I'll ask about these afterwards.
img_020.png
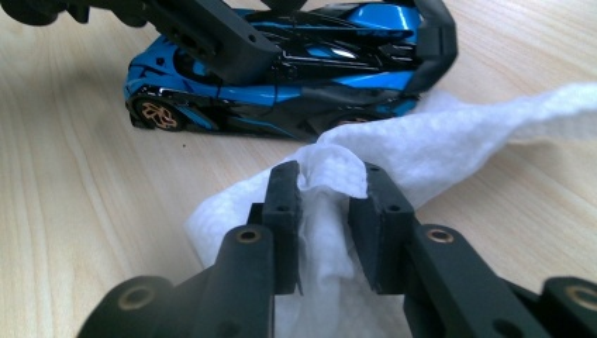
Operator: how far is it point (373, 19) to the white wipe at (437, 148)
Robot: 75 mm
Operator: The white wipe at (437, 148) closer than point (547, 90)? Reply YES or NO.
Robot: YES
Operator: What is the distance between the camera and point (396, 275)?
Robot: 66 mm
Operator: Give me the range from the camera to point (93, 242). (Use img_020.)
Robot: 121 mm
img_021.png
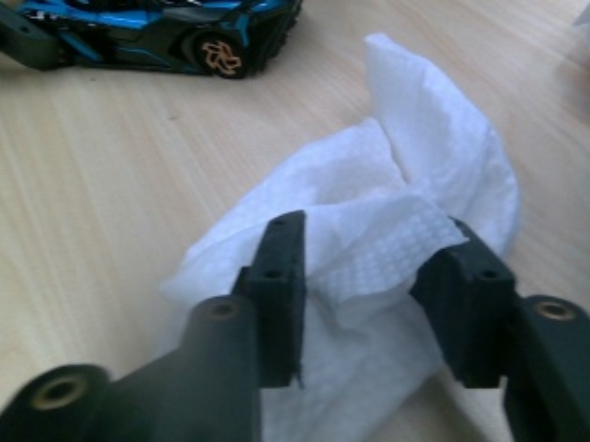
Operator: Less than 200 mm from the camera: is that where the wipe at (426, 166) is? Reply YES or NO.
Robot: YES
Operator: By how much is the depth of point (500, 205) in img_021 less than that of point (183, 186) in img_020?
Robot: 32 mm
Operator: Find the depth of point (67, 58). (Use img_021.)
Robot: 197 mm
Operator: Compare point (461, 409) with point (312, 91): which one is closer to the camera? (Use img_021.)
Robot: point (461, 409)
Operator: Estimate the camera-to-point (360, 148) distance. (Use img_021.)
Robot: 125 mm
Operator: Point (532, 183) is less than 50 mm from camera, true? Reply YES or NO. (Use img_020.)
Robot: NO
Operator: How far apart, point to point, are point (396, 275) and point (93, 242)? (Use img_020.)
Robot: 117 mm
